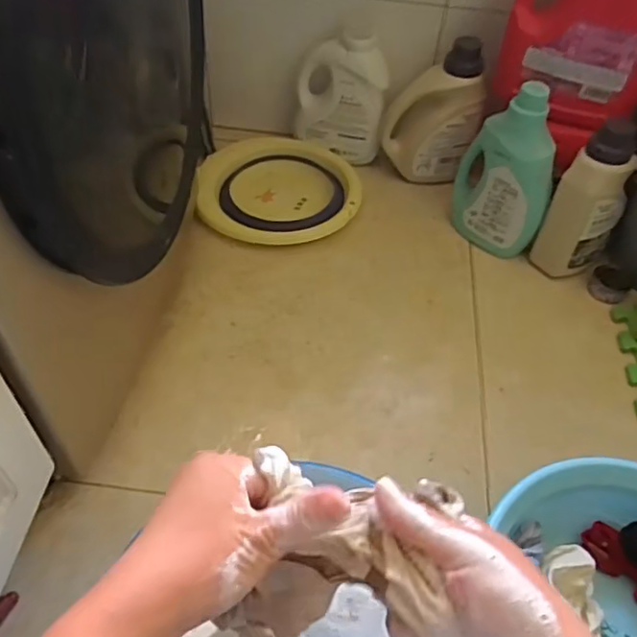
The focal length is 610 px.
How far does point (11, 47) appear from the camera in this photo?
0.42 m

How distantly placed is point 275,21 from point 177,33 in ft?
1.11

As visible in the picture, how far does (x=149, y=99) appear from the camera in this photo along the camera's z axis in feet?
2.83

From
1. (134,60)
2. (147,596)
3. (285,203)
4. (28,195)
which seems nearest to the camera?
(147,596)

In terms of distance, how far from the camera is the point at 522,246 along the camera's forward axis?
108.9cm

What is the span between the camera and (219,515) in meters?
0.28

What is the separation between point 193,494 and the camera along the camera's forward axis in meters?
0.28

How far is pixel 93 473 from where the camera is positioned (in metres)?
0.76

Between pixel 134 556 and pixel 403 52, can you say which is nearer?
pixel 134 556

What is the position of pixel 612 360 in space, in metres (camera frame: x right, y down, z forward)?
(0.473, 0.067, 0.975)

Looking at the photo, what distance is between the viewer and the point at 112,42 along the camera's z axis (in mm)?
790

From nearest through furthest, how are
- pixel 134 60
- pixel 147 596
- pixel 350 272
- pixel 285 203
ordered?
1. pixel 147 596
2. pixel 134 60
3. pixel 350 272
4. pixel 285 203

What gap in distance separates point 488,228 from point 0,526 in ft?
2.90

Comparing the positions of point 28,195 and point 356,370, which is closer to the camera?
point 28,195

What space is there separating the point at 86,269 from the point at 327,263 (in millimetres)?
521

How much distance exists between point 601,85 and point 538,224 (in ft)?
0.80

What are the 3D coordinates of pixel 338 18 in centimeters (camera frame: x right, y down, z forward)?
(3.6, -54.3, 109.8)

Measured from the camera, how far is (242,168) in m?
1.21

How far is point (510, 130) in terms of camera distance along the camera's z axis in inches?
38.21

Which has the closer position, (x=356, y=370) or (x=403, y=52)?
(x=356, y=370)

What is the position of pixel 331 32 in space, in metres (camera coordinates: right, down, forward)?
(0.024, -0.531, 1.123)

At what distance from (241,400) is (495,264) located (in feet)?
1.78

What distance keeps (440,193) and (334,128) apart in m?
0.25
